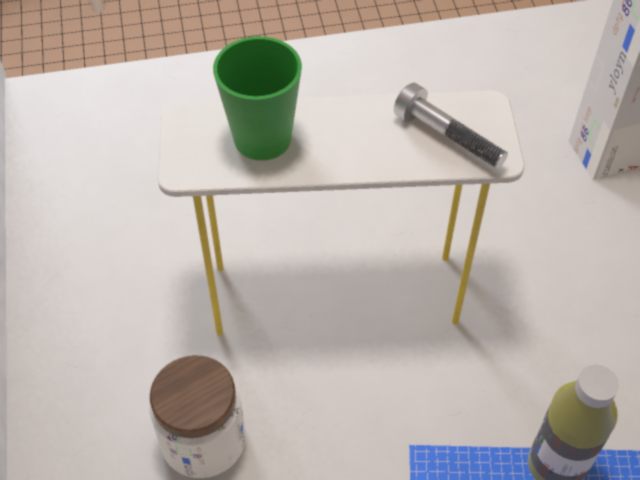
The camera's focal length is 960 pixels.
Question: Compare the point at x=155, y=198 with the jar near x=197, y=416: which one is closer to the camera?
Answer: That's the jar near x=197, y=416.

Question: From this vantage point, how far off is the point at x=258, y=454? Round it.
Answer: Looks like 86 centimetres.

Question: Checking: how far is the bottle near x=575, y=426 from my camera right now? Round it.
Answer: Around 75 centimetres.

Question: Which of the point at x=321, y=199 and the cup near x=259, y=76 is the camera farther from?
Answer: The point at x=321, y=199 sits farther back.

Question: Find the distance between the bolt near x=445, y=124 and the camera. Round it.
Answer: 75 centimetres from the camera.

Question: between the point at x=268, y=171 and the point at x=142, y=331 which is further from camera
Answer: The more distant is the point at x=142, y=331.

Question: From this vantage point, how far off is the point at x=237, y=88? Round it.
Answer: 75 centimetres.

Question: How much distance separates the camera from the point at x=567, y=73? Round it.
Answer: The camera is 114 centimetres from the point at x=567, y=73.

